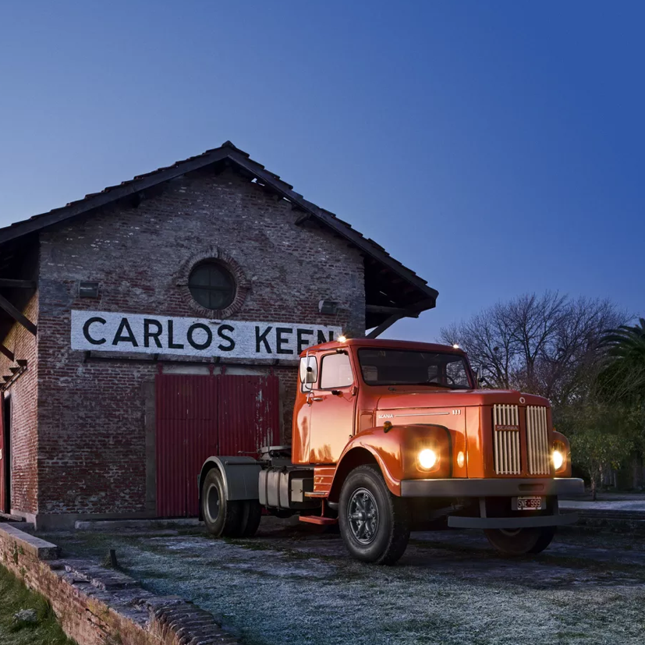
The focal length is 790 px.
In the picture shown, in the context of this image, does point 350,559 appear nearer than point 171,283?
Yes

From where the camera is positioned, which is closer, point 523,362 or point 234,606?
point 234,606

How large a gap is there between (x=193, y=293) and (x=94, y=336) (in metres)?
2.03

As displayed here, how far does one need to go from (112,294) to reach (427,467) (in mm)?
7773

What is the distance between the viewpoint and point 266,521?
1370 centimetres

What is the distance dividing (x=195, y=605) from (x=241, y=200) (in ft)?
35.0

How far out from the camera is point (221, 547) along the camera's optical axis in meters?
9.84

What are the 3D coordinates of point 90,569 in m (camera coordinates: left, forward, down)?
(1.97, 6.67, 2.09)

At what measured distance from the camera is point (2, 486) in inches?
659

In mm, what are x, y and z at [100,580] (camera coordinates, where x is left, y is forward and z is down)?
(1709, 6055, 1985)

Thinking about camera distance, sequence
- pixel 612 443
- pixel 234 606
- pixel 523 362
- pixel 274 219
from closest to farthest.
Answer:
pixel 234 606 → pixel 274 219 → pixel 612 443 → pixel 523 362

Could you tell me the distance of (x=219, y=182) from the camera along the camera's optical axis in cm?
1510

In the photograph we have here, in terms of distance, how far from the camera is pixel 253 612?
5.62 meters

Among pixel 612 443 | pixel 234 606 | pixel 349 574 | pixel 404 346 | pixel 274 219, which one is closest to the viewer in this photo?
pixel 234 606

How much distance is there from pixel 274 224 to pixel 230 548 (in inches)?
287

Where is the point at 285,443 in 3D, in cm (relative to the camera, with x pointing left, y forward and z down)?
(68, 1470, 225)

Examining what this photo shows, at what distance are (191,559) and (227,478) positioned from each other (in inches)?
96.1

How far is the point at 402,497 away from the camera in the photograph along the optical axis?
25.2 ft

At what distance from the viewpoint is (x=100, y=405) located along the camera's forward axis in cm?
1332

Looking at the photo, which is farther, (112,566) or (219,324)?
(219,324)

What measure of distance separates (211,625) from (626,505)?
14.3 m

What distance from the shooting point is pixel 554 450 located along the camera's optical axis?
329 inches

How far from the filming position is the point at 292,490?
984cm
